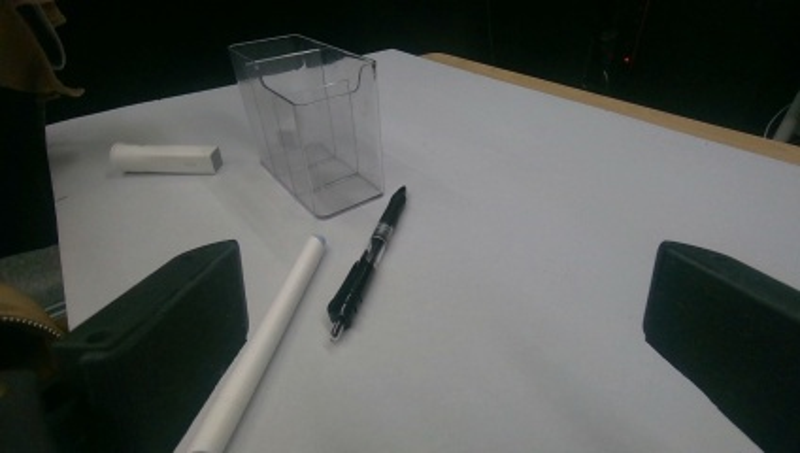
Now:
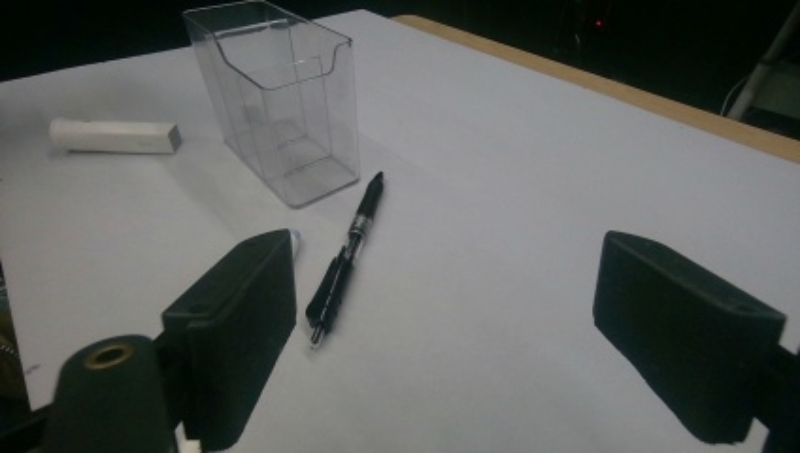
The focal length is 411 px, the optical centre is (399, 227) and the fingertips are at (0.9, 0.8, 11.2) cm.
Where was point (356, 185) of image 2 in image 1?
[380, 198]
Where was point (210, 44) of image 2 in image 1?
[250, 71]
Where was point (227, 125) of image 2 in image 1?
[264, 149]
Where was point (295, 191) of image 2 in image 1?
[322, 204]
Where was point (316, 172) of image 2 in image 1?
[342, 188]
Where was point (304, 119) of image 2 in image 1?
[334, 143]
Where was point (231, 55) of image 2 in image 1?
[268, 79]
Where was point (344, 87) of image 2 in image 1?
[368, 106]
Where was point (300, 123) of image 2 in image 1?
[330, 146]
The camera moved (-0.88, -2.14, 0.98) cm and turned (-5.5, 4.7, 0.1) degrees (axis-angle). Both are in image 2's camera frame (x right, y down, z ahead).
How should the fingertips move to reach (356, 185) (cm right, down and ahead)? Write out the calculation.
In image 1: (380, 198)
Lens distortion: small
Without the rotation = (380, 198) rotated by (5.5, -4.7, -0.1) degrees = (345, 158)
Parallax in y = 158 - 185 = -27 px
Pixels from centre = 158 - 227 = -69 px
Depth = (focal length * move down - pixels from centre * move ahead) / parallax = (411 * (-2.14) - (-69) * 0.98) / (-27) = (-879.54 - (-67.62)) / (-27) = -811.92 / (-27) = 30.1 cm
Right of the camera = (x - centre x) * depth / focal length = (356 - 399) * 30.1 / 411 = -3.1 cm
Down from the camera = (y - centre y) * depth / focal length = (185 - 227) * 30.1 / 411 = -3.1 cm
Offset = (right, down, depth) - fingertips = (-3.1, -3.1, 30.1) - (0.9, 0.8, 11.2) = (-4.0, -3.9, 18.9) cm
Would closing now pinch that exact spot? no
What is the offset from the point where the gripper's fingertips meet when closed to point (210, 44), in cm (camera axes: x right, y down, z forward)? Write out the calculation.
In image 1: (250, 71)
Lens distortion: small
Without the rotation = (250, 71) rotated by (5.5, -4.7, -0.1) degrees = (203, 18)
Parallax in y = 18 - 44 = -26 px
Pixels from centre = 18 - 227 = -209 px
Depth = (focal length * move down - pixels from centre * move ahead) / parallax = (411 * (-2.14) - (-209) * 0.98) / (-26) = (-879.54 - (-204.82)) / (-26) = -674.72 / (-26) = 26.0 cm
Right of the camera ~ -12.1 cm
Down from the camera ~ -11.7 cm
Offset = (right, down, depth) - fingertips = (-12.1, -11.7, 26.0) - (0.9, 0.8, 11.2) = (-13.0, -12.5, 14.8) cm
Would closing now pinch that exact spot? no
